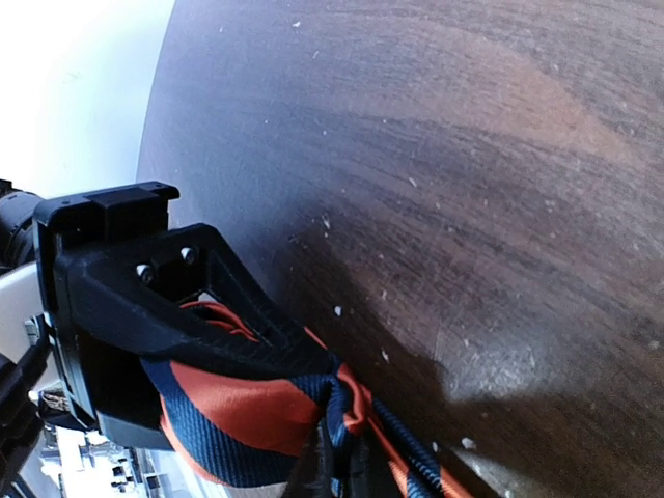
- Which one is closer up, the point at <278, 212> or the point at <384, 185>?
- The point at <384, 185>
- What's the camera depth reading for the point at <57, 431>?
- 207.1 centimeters
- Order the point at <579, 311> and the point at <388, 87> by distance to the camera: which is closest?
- The point at <579, 311>
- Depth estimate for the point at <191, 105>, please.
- 25.4 centimeters
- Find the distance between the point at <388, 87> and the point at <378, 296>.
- 5.7 centimeters
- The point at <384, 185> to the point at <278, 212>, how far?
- 5.6 centimeters
